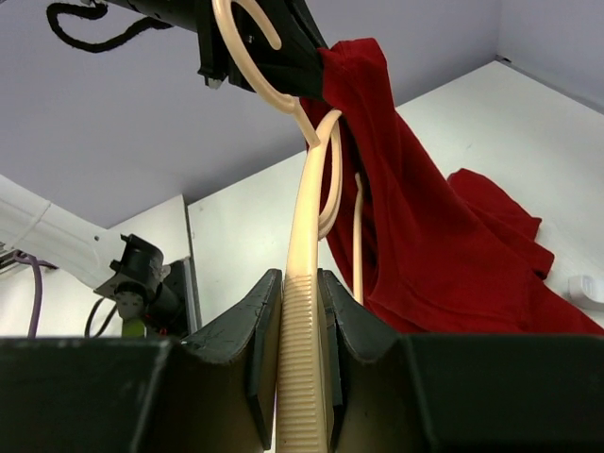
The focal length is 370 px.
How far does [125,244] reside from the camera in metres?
0.48

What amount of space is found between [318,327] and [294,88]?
20.3cm

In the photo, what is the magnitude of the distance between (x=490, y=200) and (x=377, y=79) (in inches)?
13.47

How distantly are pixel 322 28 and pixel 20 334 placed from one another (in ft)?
2.52

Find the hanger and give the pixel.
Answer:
[307,236]

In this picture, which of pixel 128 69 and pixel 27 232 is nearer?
pixel 27 232

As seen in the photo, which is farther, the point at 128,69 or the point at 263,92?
the point at 128,69

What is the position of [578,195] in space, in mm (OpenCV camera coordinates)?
(379, -39, 496)

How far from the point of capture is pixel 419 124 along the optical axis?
2.297 ft

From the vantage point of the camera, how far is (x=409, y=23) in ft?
2.27

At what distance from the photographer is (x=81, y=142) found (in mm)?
655

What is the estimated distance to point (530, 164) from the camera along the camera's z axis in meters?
0.56

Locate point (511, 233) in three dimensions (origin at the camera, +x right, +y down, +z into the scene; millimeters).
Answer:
(264, 11, 459)

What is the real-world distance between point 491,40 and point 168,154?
70.0 centimetres

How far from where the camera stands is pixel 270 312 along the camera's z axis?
98mm

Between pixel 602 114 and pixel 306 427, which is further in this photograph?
pixel 602 114

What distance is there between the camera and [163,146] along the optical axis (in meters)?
0.71

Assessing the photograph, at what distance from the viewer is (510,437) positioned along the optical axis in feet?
0.09
